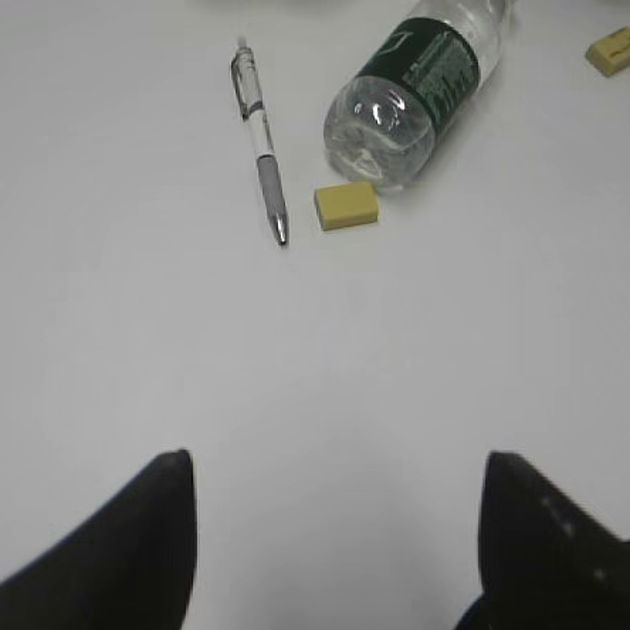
Nudging the bottle at column 420, row 85 so it sits nearer the image's vertical centre line means moving it which way, right or left? Answer: left
If I tell you to grab whichever is farther left in the image, which do you take, the bottle at column 420, row 85 or the pen at column 260, row 142? Answer: the pen
Suppose the gripper picks items starting from the bottom of the frame and working up. Which of the eraser at column 345, row 205 or the bottle at column 420, row 85 does it pick first? Answer: the eraser
